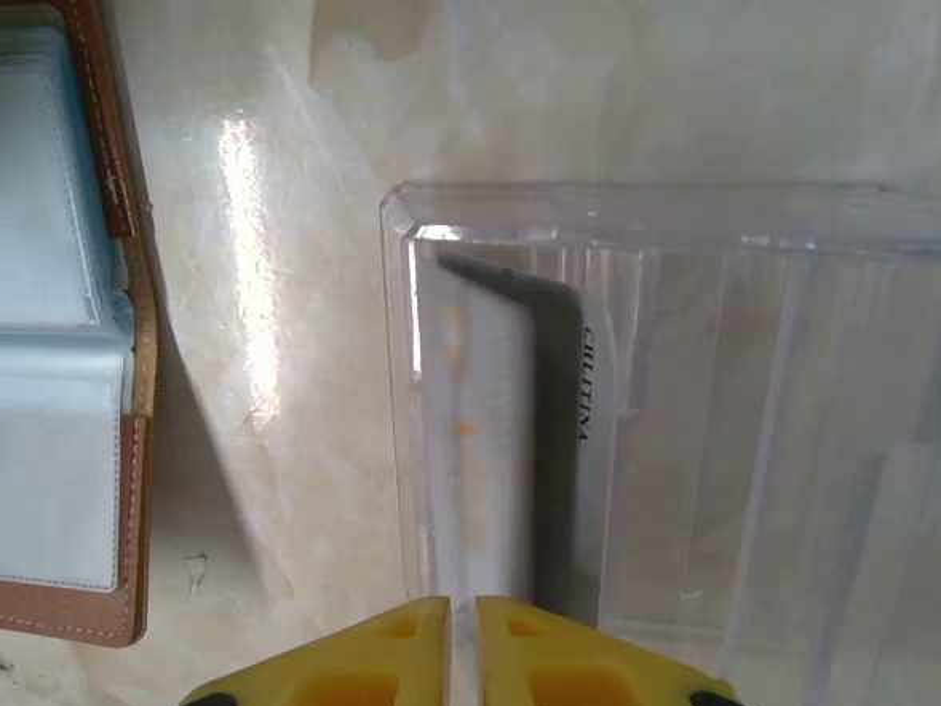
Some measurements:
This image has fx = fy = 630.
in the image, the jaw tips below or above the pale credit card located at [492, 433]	below
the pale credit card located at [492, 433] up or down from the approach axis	up
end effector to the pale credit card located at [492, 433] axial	21 mm
